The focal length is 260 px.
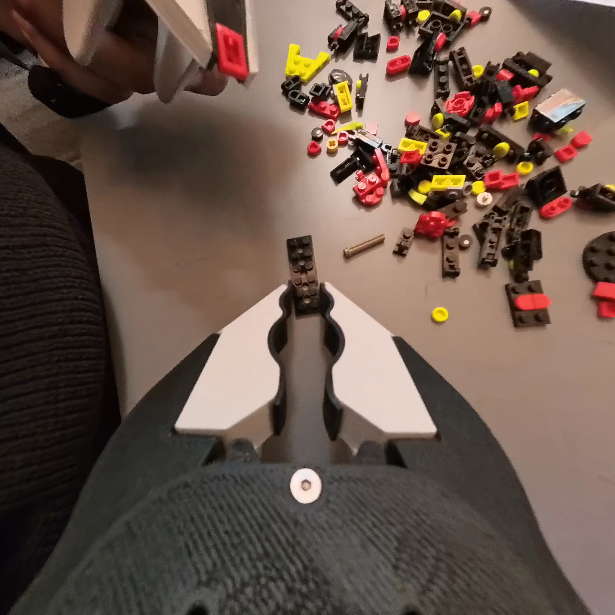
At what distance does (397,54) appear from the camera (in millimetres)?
177

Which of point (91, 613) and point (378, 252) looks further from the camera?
point (378, 252)

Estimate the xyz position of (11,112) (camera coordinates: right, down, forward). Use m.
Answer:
(-1.340, -0.881, 1.169)

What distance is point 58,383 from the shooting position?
0.13 metres

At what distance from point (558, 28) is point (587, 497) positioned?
10.80 inches

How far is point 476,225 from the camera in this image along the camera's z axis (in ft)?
0.49

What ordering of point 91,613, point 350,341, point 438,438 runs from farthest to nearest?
1. point 350,341
2. point 438,438
3. point 91,613

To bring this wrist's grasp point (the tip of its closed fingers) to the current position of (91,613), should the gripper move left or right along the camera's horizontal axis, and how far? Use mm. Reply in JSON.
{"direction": "left", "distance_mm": 31}

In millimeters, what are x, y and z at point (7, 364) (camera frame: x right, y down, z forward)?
(-141, 27, 121)

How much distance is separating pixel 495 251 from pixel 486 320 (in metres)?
0.04

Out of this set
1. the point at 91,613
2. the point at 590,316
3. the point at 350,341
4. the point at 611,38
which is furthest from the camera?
the point at 611,38

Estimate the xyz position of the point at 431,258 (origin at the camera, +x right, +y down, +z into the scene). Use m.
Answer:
(0.073, -0.029, 0.152)

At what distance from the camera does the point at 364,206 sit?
16.2 centimetres

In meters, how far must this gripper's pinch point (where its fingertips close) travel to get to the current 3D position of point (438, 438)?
0.11

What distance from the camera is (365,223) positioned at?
0.526 feet

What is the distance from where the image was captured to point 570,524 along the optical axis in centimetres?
12.2

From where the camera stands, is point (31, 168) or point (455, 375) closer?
point (455, 375)

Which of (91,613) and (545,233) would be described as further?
(545,233)

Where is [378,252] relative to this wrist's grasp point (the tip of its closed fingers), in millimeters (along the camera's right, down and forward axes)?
(43, -19, 3)

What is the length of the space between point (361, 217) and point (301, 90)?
0.11m

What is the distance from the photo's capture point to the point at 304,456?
141mm

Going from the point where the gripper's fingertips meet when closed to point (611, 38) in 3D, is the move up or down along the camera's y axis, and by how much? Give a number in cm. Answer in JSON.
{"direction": "up", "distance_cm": 15.2}

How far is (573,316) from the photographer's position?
0.14 meters

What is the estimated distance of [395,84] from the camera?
17.4 centimetres

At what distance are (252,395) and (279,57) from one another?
239 mm

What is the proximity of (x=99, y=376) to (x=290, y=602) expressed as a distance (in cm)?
15.7

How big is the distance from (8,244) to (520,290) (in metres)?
0.27
